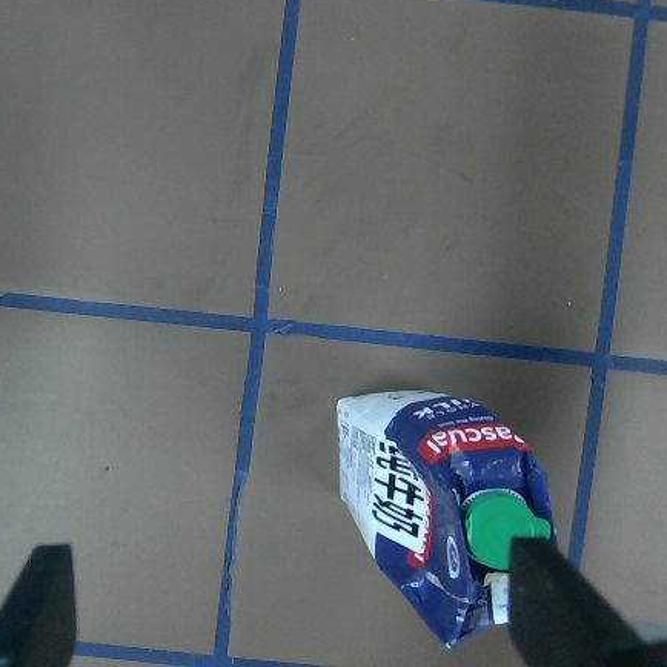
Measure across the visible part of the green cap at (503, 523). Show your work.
Physical size ~ 3.0 cm
Endpoints: (471, 549), (525, 506)
Apparent size = sqrt((525 - 471)**2 + (549 - 506)**2) = 69 px
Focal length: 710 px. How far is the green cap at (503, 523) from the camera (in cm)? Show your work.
Distance = focal length * physical size / apparent size = 710 * 3.0 / 69 = 30.9 cm
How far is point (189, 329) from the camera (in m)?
0.49
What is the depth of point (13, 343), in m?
0.49
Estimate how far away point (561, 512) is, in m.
0.50
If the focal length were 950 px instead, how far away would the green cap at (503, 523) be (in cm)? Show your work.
Distance = focal length * physical size / apparent size = 950 * 3.0 / 69 = 41.3 cm
